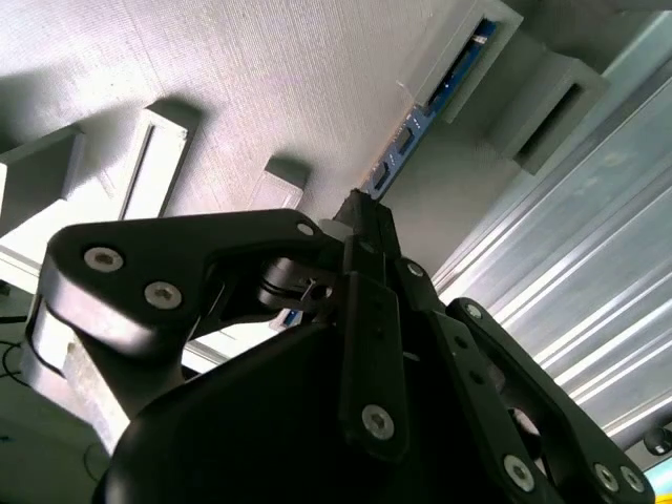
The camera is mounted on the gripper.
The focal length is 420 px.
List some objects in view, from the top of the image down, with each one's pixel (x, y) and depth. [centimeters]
- gray plastic slotted block: [449, 30], 14.0 cm
- gray plastic slotted block: [562, 90], 13.3 cm
- gray plastic slotted block: [165, 130], 15.2 cm
- gray plastic slotted block: [33, 174], 15.0 cm

